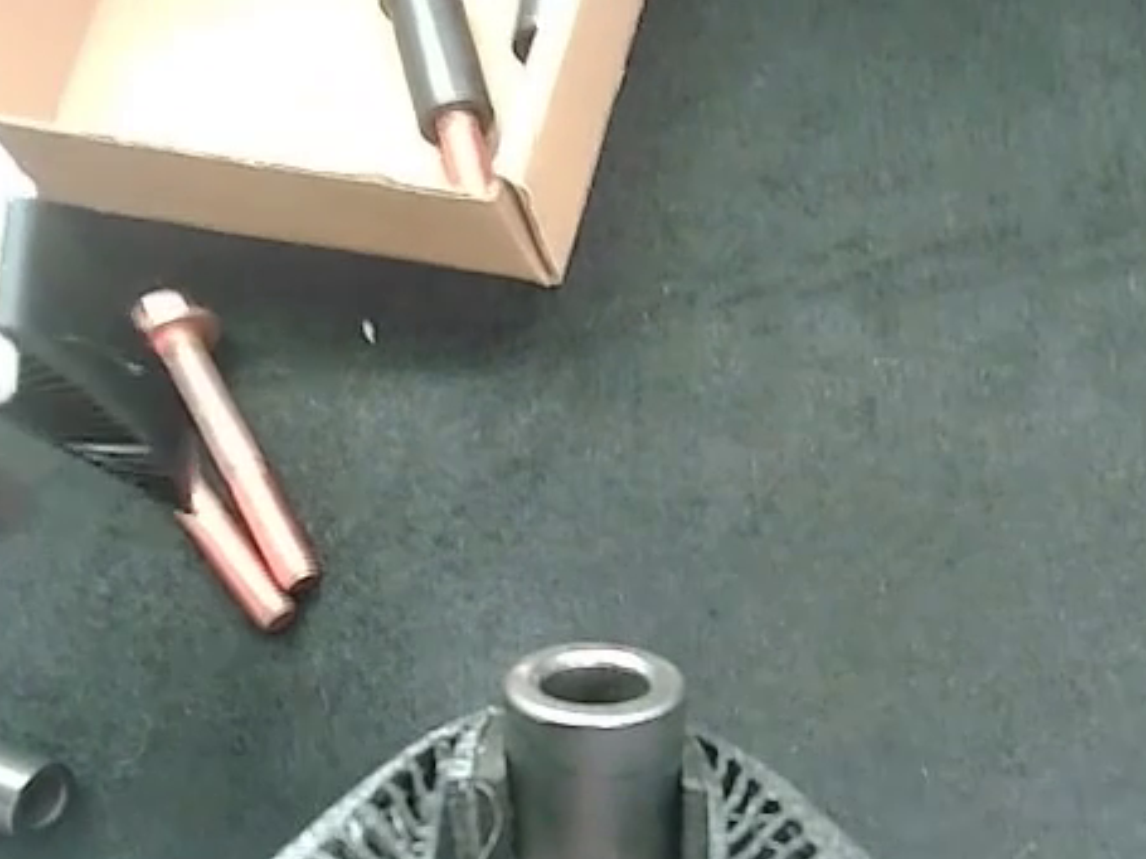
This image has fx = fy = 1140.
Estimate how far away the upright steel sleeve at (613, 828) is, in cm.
12.3
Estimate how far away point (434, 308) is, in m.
0.27
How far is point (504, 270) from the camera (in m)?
0.26
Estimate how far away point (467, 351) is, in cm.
26.8
